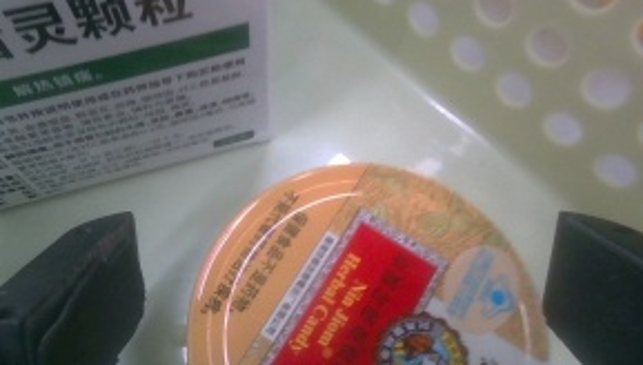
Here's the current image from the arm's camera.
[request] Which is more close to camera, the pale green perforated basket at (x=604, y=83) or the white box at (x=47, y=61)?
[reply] The white box
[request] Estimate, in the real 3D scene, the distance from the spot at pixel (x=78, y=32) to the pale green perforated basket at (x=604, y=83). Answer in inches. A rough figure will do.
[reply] Approximately 4 inches
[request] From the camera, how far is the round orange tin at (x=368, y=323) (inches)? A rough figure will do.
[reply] Approximately 4 inches
